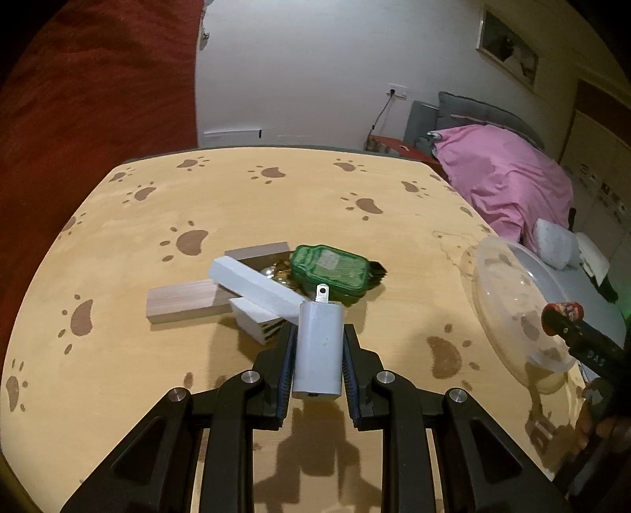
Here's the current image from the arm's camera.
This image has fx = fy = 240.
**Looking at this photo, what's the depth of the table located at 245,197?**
~322 millimetres.

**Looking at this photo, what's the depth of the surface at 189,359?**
~163 millimetres.

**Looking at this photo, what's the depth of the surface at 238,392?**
~67 millimetres.

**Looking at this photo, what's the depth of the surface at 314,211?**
~317 millimetres.

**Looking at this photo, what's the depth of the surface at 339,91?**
~1344 millimetres.

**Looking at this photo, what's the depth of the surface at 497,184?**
~960 millimetres.

